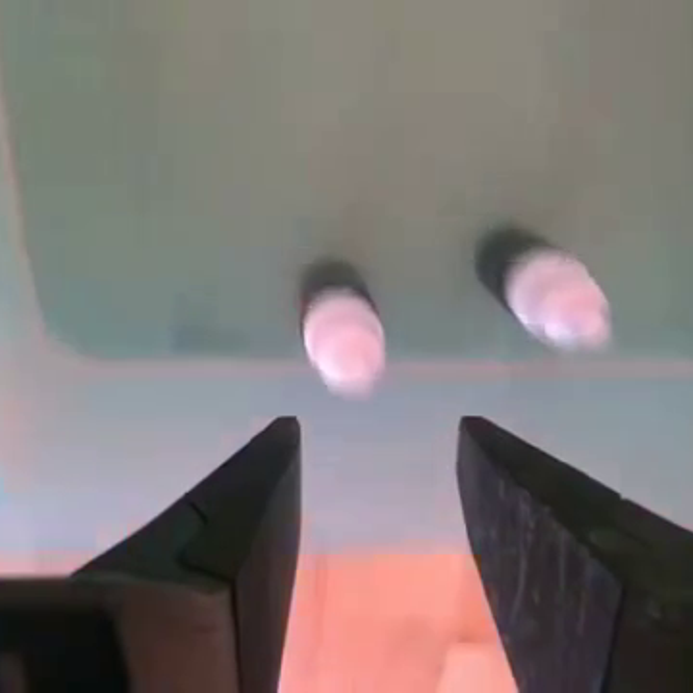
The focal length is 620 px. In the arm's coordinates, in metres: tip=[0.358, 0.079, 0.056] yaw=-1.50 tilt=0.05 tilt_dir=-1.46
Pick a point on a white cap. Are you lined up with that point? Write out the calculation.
White cap: at (343, 330)
Where the gripper would land: (352, 389)
Gap right in the image ≈ -0.003 m
Gap up in the image ≈ 0.013 m
Image right, in the arm's axes = (cos(yaw), sin(yaw)) = (cos(-1.50), sin(-1.50)) = (0.071, -0.997)
Image up, in the arm's axes = (-sin(yaw), cos(yaw)) = (0.997, 0.071)
Move = gap right * image right + gap up * image up = -0.003 * (0.071, -0.997) + 0.013 * (0.997, 0.071) = (0.013, 0.004) m
Goal = tip + move = (0.358, 0.079) + (0.013, 0.004) = (0.371, 0.083) m
Length of the move = sqrt(0.013^2 + 0.004^2) = 0.014 m
Lined up (within 0.02 m)? 0.014 < 0.02, so yes
